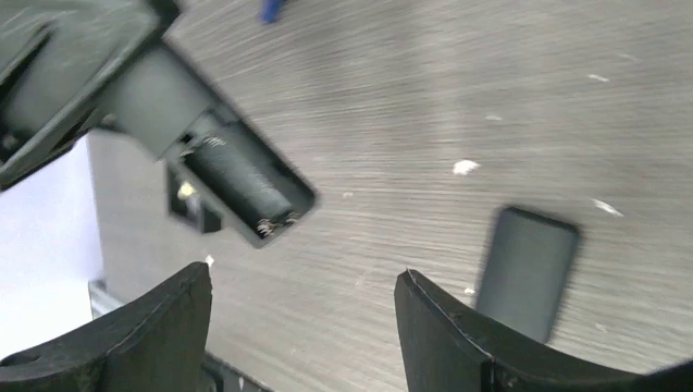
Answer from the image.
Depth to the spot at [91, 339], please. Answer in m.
0.080 meters

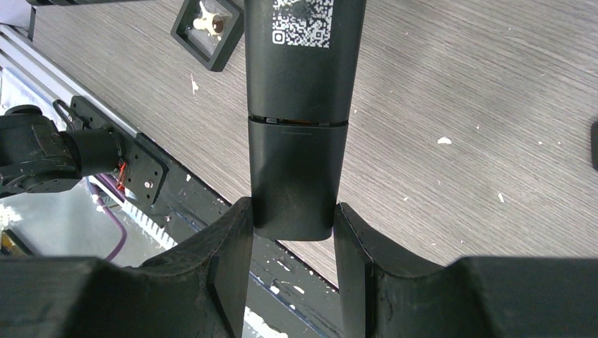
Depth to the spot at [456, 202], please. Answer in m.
0.268 meters

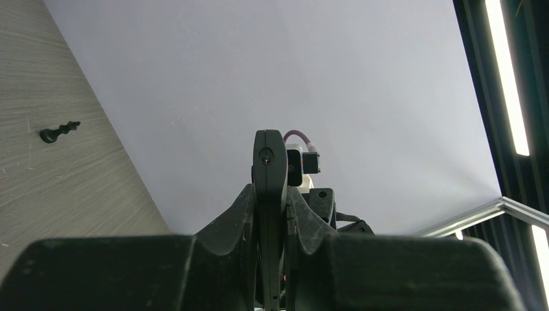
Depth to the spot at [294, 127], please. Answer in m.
0.759 meters

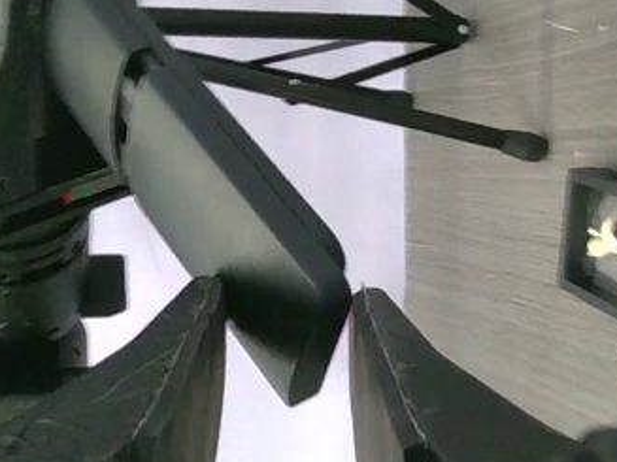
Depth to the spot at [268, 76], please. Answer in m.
0.509 meters

